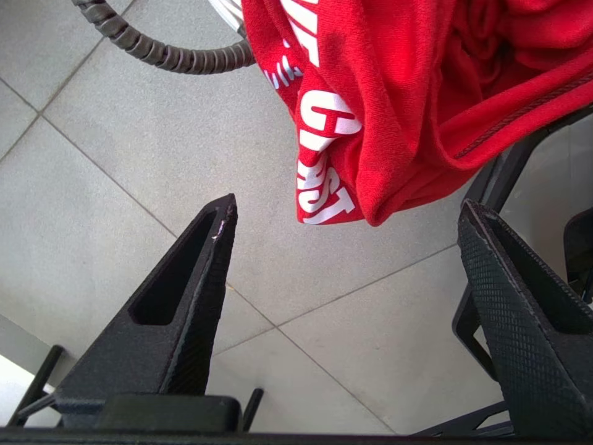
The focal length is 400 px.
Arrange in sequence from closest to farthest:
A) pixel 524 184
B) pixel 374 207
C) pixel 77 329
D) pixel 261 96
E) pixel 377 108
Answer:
pixel 377 108 → pixel 374 207 → pixel 524 184 → pixel 261 96 → pixel 77 329

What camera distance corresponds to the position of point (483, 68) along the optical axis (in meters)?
0.172

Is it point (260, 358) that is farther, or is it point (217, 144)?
point (260, 358)

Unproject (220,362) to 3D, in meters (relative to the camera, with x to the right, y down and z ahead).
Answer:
(-0.187, 0.346, 0.998)

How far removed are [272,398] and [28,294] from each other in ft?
2.121

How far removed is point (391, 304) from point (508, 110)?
0.672 meters

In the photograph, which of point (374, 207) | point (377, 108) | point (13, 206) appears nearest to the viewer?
point (377, 108)

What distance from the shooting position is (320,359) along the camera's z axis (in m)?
0.933

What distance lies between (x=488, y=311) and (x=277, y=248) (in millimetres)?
665

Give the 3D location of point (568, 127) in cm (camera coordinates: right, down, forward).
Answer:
(21.7, -7.6, 31.0)

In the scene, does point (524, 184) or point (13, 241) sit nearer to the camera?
point (524, 184)

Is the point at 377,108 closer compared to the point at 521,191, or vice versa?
the point at 377,108

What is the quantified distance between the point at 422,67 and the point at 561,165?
275 mm

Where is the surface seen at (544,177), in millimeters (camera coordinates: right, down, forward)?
(215, -39, 340)

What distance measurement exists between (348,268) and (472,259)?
2.148 ft

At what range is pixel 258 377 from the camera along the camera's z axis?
1.013 metres

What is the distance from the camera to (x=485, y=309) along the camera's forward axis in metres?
0.105

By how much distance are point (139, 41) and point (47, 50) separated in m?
0.530

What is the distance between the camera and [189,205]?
733 mm

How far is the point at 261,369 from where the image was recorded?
99.1 cm

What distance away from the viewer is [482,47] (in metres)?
0.162

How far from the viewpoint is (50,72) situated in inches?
24.71

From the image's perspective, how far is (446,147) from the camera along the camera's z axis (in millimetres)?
172
